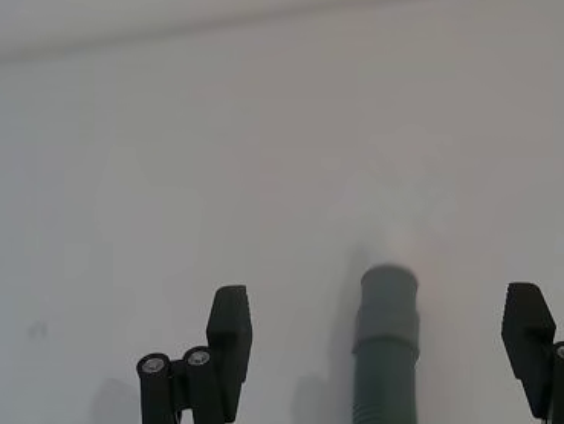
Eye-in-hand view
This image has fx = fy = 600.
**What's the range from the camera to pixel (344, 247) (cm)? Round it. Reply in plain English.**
Pixel (344, 247) appears at a camera distance of 34cm.

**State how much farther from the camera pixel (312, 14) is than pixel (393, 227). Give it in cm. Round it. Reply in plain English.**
Relative to the camera, pixel (312, 14) is deeper than pixel (393, 227) by 14cm.

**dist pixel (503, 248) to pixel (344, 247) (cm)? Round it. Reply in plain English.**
The Euclidean distance from pixel (503, 248) to pixel (344, 247) measures 9cm.

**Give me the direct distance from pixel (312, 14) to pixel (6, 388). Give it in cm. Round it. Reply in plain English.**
The estimated distance from pixel (6, 388) to pixel (312, 14) is 34cm.

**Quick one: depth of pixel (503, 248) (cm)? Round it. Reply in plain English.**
The distance between the lens and pixel (503, 248) is 34cm.

